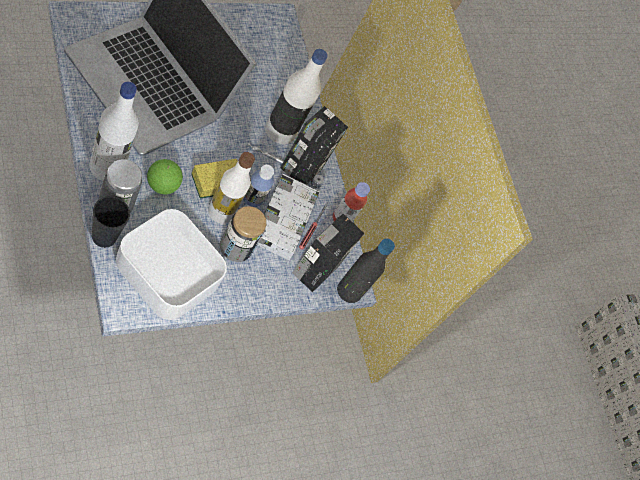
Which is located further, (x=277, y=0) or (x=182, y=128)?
(x=277, y=0)

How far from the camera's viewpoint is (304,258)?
2.210 m

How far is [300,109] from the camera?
7.551ft

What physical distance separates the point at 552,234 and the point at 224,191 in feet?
4.980

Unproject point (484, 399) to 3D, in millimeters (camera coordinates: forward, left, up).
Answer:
(3000, -475, -461)

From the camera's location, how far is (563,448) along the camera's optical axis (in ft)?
9.874

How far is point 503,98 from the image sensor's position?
3.555m

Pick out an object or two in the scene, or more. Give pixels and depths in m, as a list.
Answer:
- laptop [166,68]: 2.404 m

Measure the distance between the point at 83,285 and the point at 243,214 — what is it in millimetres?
794

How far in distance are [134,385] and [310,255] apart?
2.507 feet

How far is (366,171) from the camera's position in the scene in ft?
9.291

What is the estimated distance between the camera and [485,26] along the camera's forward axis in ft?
12.088

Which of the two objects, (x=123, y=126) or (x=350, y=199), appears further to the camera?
(x=350, y=199)

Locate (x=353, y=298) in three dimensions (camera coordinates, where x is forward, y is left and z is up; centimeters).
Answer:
(227.1, -7.3, -12.8)

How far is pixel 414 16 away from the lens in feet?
8.250

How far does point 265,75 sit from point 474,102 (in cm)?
52.5

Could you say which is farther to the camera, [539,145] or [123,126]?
[539,145]

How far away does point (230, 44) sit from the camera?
89.80 inches
